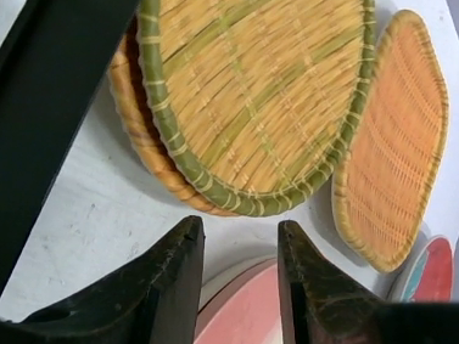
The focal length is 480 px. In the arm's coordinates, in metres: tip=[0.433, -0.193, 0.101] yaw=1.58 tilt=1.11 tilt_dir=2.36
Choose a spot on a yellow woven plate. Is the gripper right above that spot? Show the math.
Yellow woven plate: pixel (385, 174)
Spot straight below the gripper: (79, 192)
Error right in the picture ≈ 0.304 m
Error up in the picture ≈ -0.041 m (measured parallel to the ground, though from here the point appears above the landing spot)
Picture right, in the arm's axes = (cos(yaw), sin(yaw)) = (cos(1.58), sin(1.58)) = (-0.009, 1.000)
Picture up, in the arm's axes = (-sin(yaw), cos(yaw)) = (-1.000, -0.009)
Move = error right · picture right + error up · picture up = 0.304 · (-0.009, 1.000) + (-0.041) · (-1.000, -0.009) = (0.038, 0.304) m
Goal = tip + move = (0.433, -0.193) + (0.038, 0.304) = (0.471, 0.111) m
Length of the move = √(0.038² + 0.304²) = 0.306 m
Lined up (within 0.02 m)? 0.306 ≥ 0.02, so no
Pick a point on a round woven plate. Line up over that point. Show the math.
Round woven plate: pixel (256, 10)
Spot straight below the gripper: (79, 192)
Error right in the picture ≈ 0.087 m
Error up in the picture ≈ 0.078 m
Picture right, in the arm's axes = (cos(yaw), sin(yaw)) = (cos(1.58), sin(1.58)) = (-0.009, 1.000)
Picture up, in the arm's axes = (-sin(yaw), cos(yaw)) = (-1.000, -0.009)
Move = error right · picture right + error up · picture up = 0.087 · (-0.009, 1.000) + 0.078 · (-1.000, -0.009) = (-0.079, 0.086) m
Goal = tip + move = (0.433, -0.193) + (-0.079, 0.086) = (0.354, -0.107) m
Length of the move = √((-0.079)² + 0.086²) = 0.117 m
Lined up already (within 0.02 m)? 0.117 ≥ 0.02, so no
